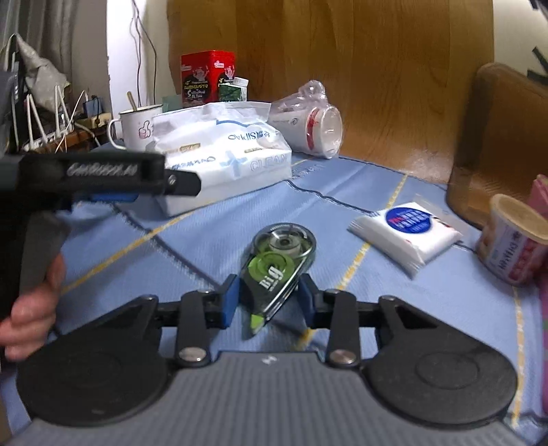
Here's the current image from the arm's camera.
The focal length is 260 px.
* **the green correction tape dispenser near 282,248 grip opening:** 3 cm
